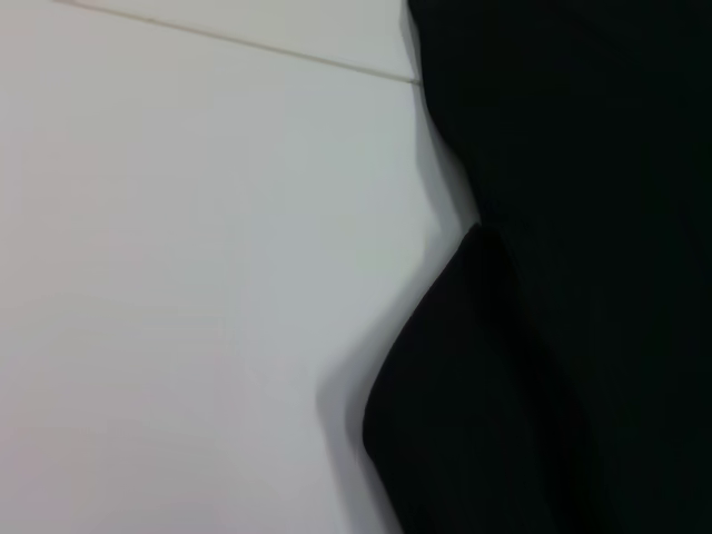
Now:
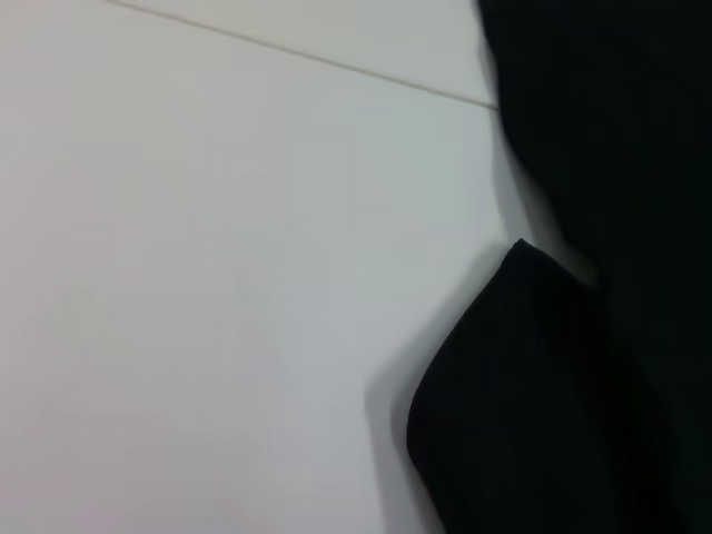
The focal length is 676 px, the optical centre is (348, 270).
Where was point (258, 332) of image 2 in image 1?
[163, 337]
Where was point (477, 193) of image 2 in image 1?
[399, 173]
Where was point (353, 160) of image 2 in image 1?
[266, 147]
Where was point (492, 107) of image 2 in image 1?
[415, 82]
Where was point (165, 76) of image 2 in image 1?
[59, 66]
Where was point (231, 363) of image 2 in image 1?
[133, 373]
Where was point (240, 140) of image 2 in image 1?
[143, 132]
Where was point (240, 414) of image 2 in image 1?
[143, 427]
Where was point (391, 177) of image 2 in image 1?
[307, 162]
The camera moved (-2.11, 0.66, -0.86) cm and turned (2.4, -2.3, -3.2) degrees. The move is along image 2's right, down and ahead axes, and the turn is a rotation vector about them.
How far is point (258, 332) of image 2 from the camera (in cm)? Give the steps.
In image 1: (163, 337)
Lens distortion: small
With the camera's turn undone = (163, 337) rotated by (-2.4, 2.3, 3.2) degrees = (187, 355)
Shift in x = 187 − 258 = -71 px
Pixels from centre = 187 − 348 = -161 px
Depth = (focal length × move right − pixels from centre × move ahead) / shift = (676 × (-2.11) − (-161) × (-0.86)) / (-71) = (-1426.36 − 138.46) / (-71) = -1564.82 / (-71) = 22.0 cm
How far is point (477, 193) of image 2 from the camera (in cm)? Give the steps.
In image 1: (399, 173)
Lens distortion: small
With the camera's turn undone = (399, 173) rotated by (-2.4, 2.3, 3.2) degrees = (431, 205)
Shift in x = 431 − 477 = -46 px
Pixels from centre = 431 − 348 = 83 px
Depth = (focal length × move right − pixels from centre × move ahead) / shift = (676 × (-2.11) − 83 × (-0.86)) / (-46) = (-1426.36 − (-71.38)) / (-46) = -1354.98 / (-46) = 29.5 cm
